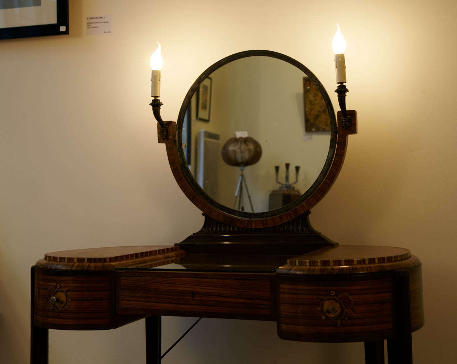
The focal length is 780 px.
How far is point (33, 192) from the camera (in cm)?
279.0
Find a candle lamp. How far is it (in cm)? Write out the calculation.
Pixel: (341, 75)
Edges: (337, 24), (345, 127)
Apparent size = √((345 - 337)² + (127 - 24)²) = 103 px
Real size ≈ 29.5 cm
Depth = focal length · real size / apparent size = 780 · 29.5 / 103 = 223.4 cm
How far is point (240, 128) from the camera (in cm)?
243.1
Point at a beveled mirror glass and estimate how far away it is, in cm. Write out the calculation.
Pixel: (255, 134)
Edges: (235, 215), (277, 53)
Apparent size = √((277 - 235)² + (215 - 53)²) = 167 px
Real size ≈ 52.0 cm
Depth = focal length · real size / apparent size = 780 · 52.0 / 167 = 242.9 cm
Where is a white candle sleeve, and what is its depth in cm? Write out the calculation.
Pixel: (340, 68)
Edges: (339, 53), (341, 82)
Apparent size = √((341 - 339)² + (82 - 53)²) = 29 px
Real size ≈ 8.2 cm
Depth = focal length · real size / apparent size = 780 · 8.2 / 29 = 220.6 cm
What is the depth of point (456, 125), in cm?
239.3
